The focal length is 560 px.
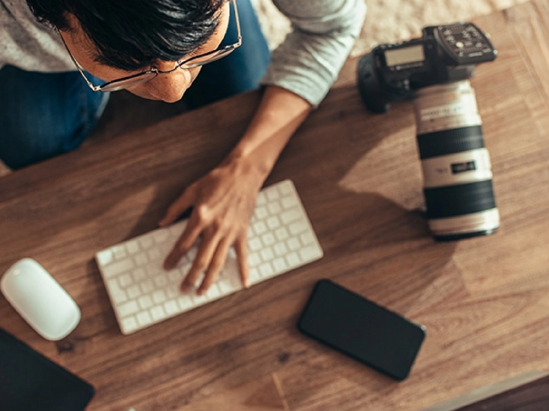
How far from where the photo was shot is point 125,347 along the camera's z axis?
0.77 meters

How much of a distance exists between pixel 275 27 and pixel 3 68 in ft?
2.13

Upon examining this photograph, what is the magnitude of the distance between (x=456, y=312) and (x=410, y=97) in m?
0.31

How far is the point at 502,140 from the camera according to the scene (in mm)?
828

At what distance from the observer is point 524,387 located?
0.62 metres

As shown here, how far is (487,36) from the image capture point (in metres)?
0.78

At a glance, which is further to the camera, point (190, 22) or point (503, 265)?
point (503, 265)

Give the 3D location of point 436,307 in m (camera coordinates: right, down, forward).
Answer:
(0.22, 0.14, 0.78)

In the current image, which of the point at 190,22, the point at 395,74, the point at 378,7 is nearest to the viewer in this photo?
the point at 190,22

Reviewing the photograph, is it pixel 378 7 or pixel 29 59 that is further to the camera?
pixel 378 7

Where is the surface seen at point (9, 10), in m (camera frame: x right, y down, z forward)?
(-0.32, -0.23, 0.67)

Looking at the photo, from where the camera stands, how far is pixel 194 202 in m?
0.80

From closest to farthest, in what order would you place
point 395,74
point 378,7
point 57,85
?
1. point 395,74
2. point 57,85
3. point 378,7

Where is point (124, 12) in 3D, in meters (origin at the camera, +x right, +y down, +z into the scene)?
(-0.12, -0.15, 0.44)

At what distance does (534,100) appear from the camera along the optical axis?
0.84 m

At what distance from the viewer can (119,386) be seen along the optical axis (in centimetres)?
76

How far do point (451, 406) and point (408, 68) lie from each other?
1.38 ft

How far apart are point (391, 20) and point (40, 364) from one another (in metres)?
1.09

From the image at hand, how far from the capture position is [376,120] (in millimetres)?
833

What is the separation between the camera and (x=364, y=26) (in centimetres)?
137

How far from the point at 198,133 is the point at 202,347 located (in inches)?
12.1

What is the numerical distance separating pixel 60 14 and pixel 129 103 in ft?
2.40
